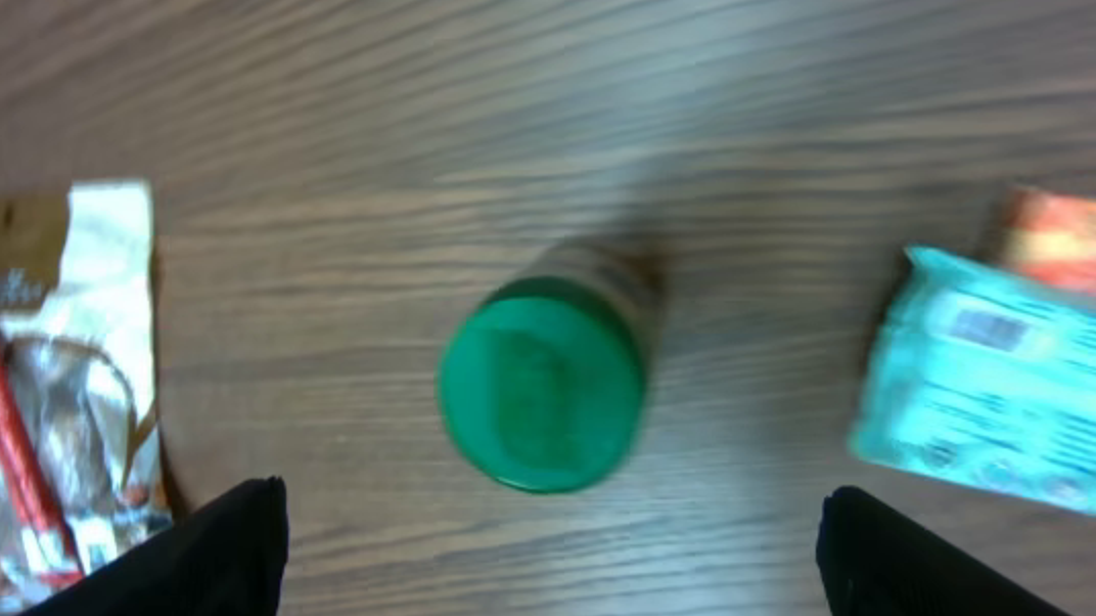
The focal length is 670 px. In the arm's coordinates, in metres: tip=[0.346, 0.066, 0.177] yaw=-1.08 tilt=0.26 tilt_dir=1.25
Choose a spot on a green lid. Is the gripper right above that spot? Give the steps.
Green lid: at (544, 375)
Where the gripper would land: (614, 345)
Error right in the image ~ -0.016 m
Error up in the image ~ -0.006 m
Image right, in the arm's axes = (cos(yaw), sin(yaw)) = (cos(-1.08), sin(-1.08)) = (0.471, -0.882)
Image up, in the arm's axes = (-sin(yaw), cos(yaw)) = (0.882, 0.471)
Move = error right * image right + error up * image up = -0.016 * (0.471, -0.882) + (-0.006) * (0.882, 0.471) = (-0.013, 0.011) m
New position = tip + move = (0.346, 0.066) + (-0.013, 0.011) = (0.333, 0.077) m
Length of the move = sqrt((-0.013)**2 + 0.011**2) = 0.017 m
Lined up (within 0.02 m)? 0.017 < 0.02, so yes
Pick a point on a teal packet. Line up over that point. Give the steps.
Teal packet: at (1043, 398)
Where the gripper would land: (614, 345)
Error right in the image ~ 0.136 m
Error up in the image ~ -0.034 m
Image right, in the arm's axes = (cos(yaw), sin(yaw)) = (cos(-1.08), sin(-1.08)) = (0.471, -0.882)
Image up, in the arm's axes = (-sin(yaw), cos(yaw)) = (0.882, 0.471)
Move = error right * image right + error up * image up = 0.136 * (0.471, -0.882) + (-0.034) * (0.882, 0.471) = (0.034, -0.136) m
New position = tip + move = (0.346, 0.066) + (0.034, -0.136) = (0.380, -0.070) m
Length of the move = sqrt(0.034**2 + (-0.136)**2) = 0.140 m
Lined up already (within 0.02 m)? 0.140 >= 0.02, so no
